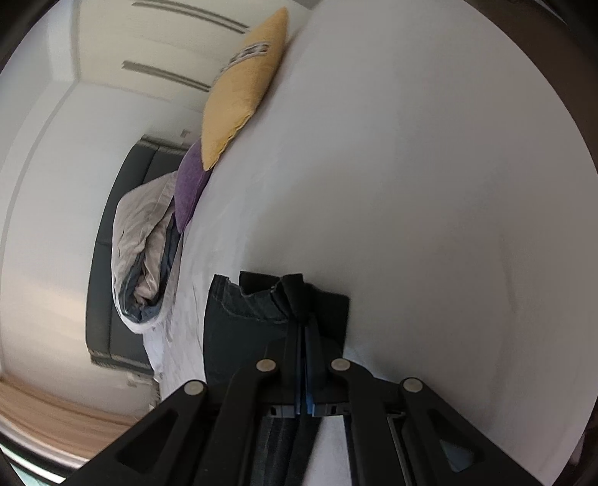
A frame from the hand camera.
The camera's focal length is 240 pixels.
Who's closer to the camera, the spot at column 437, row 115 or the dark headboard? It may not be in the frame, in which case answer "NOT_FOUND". the spot at column 437, row 115
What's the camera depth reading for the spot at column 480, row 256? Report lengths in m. 0.080 m
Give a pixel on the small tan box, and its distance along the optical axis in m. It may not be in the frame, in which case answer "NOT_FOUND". NOT_FOUND
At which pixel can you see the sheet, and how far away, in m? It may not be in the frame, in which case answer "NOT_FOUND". column 414, row 183, 0.118 m
